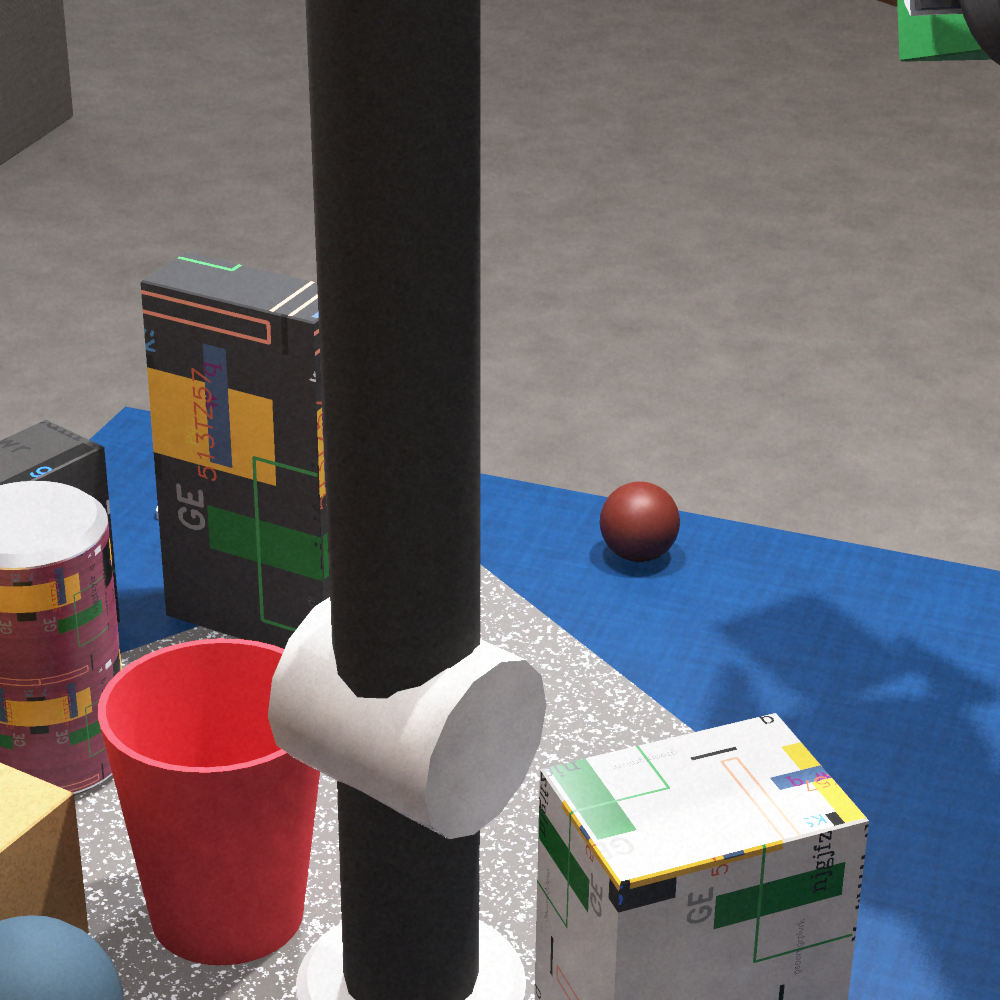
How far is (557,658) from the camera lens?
1041 mm

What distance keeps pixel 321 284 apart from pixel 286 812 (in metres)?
0.246

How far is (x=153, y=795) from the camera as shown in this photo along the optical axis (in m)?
0.810

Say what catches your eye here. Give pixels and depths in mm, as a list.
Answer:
- cup (210, 820): 811 mm
- ball (639, 521): 1093 mm

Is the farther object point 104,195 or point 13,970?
point 104,195

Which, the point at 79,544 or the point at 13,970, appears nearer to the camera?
the point at 13,970

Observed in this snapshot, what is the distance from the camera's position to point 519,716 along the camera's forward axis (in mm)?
738

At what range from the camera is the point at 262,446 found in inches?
38.98

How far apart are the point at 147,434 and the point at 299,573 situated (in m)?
0.246

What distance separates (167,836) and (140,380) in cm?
197.9

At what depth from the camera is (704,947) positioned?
0.681m

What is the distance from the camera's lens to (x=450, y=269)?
645 millimetres

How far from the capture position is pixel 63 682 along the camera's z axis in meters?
0.914

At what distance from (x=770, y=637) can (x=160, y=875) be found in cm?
34.7

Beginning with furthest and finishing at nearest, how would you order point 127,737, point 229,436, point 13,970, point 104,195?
1. point 104,195
2. point 229,436
3. point 127,737
4. point 13,970

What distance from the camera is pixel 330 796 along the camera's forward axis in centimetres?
95.0

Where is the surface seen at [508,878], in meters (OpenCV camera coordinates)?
(0.003, 0.153, 0.905)

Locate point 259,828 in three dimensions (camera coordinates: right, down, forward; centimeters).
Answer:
(-8.8, 12.0, 82.1)
